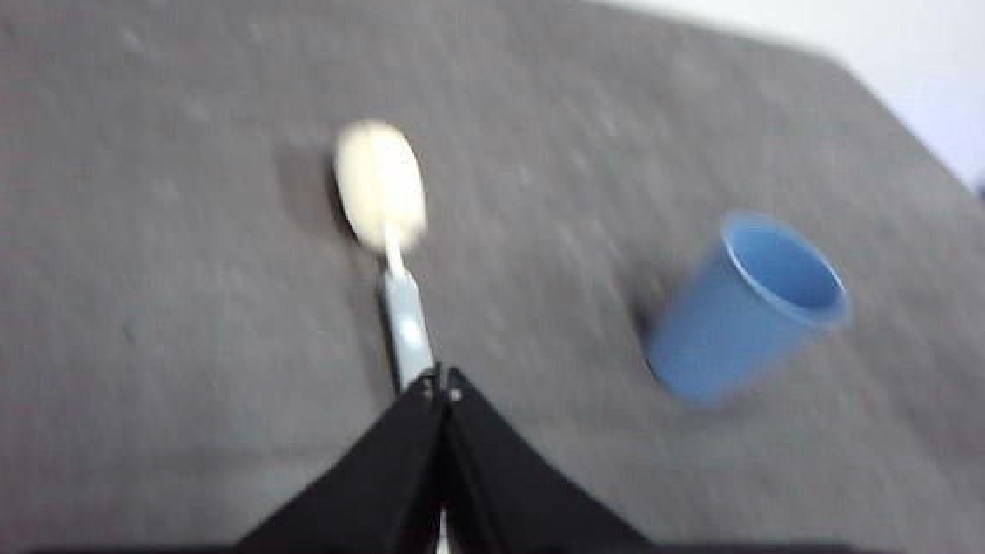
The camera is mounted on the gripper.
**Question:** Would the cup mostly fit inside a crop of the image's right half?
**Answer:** yes

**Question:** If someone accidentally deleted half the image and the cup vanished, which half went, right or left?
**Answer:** right

